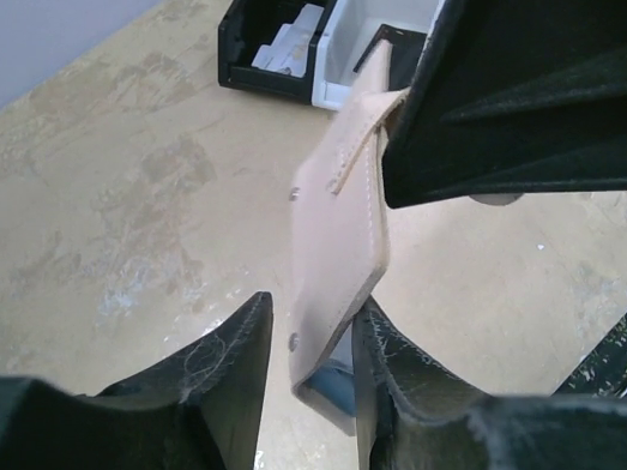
(1) Roughly how far is point (472, 229) from point (426, 287) in the actual scene? Tell me briefly.
Solution: 8.0 centimetres
(2) If you measured straight from point (476, 254) to point (77, 203) with a ruler, what would you get? Tell me briefly.
Solution: Looks like 45.8 centimetres.
(3) how far away is point (426, 287) from the camera in this shot
Tell me briefly.
Solution: 46.4 centimetres, roughly.
(4) If I'm looking through this camera, how far away is point (476, 254)? Tell me briefly.
Solution: It's 46.8 centimetres away.
(5) For this image, determine the depth of point (64, 12). Tell me briefly.
Solution: Roughly 60.8 centimetres from the viewpoint.
(6) From the camera, how far is point (423, 293)? Tell me briefly.
Solution: About 46.2 centimetres from the camera.
(7) Which sits in front relative to the camera, point (472, 229) or point (77, 203)? Tell me briefly.
Solution: The nearer one is point (472, 229).
(8) Distance from camera to point (582, 359): does it exceed 60 centimetres?
Solution: no
